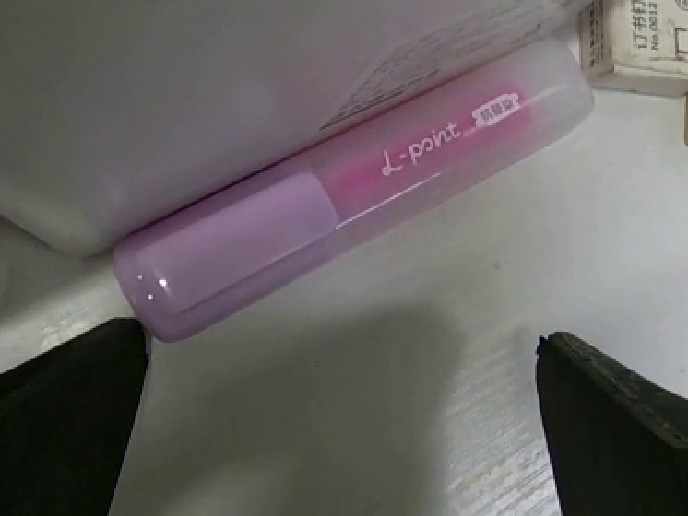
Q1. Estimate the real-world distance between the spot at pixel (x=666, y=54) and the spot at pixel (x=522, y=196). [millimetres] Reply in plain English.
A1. approx 50 millimeters

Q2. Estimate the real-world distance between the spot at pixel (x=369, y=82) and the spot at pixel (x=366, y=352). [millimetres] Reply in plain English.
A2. approx 65 millimeters

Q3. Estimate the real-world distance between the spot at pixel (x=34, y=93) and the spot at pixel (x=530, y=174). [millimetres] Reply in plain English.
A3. approx 136 millimeters

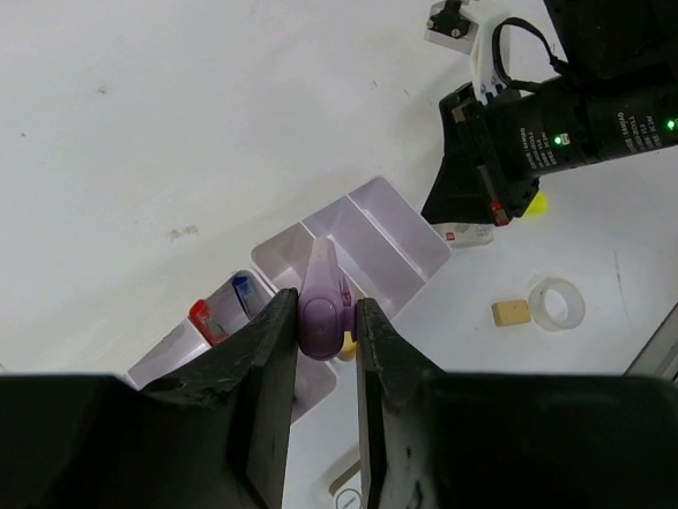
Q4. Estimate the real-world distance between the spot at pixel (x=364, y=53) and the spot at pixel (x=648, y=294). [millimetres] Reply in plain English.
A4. approx 411 millimeters

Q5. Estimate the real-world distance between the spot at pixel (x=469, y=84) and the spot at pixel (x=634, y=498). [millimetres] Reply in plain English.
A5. approx 322 millimeters

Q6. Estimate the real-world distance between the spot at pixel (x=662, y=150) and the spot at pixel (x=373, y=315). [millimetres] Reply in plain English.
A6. approx 594 millimeters

